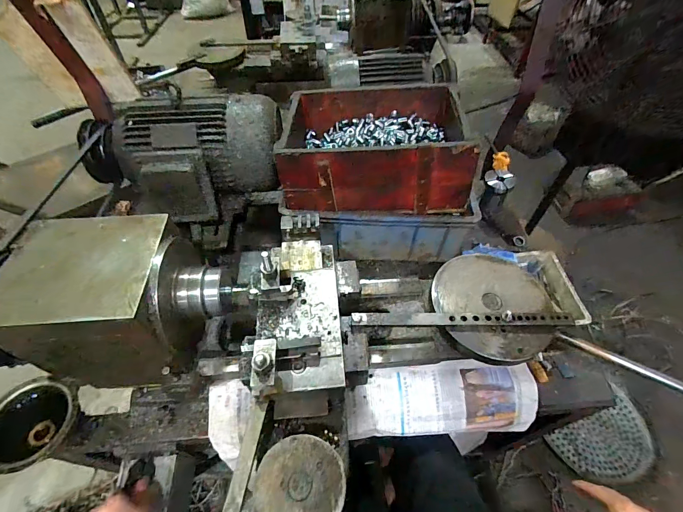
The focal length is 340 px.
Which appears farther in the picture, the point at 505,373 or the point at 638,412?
the point at 638,412

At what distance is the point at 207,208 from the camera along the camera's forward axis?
2.093ft

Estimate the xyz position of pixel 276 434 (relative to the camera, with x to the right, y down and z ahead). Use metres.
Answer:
(-0.080, 0.222, 0.423)

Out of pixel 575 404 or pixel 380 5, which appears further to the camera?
pixel 380 5

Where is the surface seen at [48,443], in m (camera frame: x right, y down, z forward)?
(-0.440, 0.283, 0.512)

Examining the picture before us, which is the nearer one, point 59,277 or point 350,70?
point 59,277

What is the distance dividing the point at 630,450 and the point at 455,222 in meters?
1.200

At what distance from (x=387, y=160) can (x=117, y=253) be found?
43.4 centimetres

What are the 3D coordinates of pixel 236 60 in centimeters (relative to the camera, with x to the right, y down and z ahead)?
(-36.5, -68.1, 118.5)

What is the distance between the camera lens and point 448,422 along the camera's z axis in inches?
22.17

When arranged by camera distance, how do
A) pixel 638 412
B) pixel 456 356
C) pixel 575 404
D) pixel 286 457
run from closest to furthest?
pixel 286 457 < pixel 456 356 < pixel 575 404 < pixel 638 412

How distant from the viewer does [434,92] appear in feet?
2.428

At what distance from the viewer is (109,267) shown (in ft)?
1.336

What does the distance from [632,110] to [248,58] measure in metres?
2.011

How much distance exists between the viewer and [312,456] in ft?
1.268

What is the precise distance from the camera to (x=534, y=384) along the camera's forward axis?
22.29 inches

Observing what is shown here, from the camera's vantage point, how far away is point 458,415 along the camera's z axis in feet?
1.842

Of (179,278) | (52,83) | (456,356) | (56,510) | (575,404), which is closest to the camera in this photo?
(179,278)

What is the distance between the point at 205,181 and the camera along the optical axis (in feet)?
2.028

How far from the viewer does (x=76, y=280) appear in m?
0.396

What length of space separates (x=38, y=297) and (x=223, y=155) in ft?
1.210

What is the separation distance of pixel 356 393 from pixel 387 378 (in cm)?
5.8

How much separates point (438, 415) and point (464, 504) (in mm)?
125
